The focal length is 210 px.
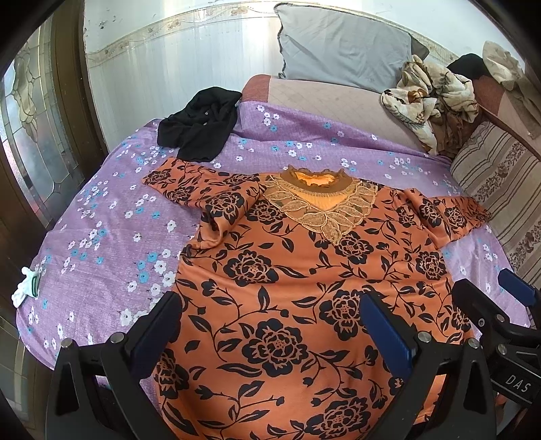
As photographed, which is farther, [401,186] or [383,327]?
[401,186]

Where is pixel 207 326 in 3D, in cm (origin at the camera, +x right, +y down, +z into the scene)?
(-7.9, 11.9, 23.4)

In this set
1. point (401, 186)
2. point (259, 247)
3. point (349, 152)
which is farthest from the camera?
point (349, 152)

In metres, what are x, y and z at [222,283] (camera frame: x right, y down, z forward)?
(-0.064, 0.069, 0.270)

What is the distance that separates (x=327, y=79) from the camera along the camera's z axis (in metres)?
0.604

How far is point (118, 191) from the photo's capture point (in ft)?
1.487

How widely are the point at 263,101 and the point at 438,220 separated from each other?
1.992 feet

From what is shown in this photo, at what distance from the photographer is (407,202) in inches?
16.28

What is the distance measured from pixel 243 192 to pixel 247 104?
42.6 cm

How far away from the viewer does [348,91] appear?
1.901ft

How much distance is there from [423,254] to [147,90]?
1252 millimetres

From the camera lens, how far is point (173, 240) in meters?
0.338

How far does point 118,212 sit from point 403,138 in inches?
35.74

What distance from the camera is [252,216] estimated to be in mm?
378

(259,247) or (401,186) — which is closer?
(259,247)

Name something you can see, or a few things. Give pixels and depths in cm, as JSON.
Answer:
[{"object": "black garment", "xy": [200, 127], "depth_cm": 54.2}]

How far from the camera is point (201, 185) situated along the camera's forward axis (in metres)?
0.414

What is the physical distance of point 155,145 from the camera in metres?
0.600
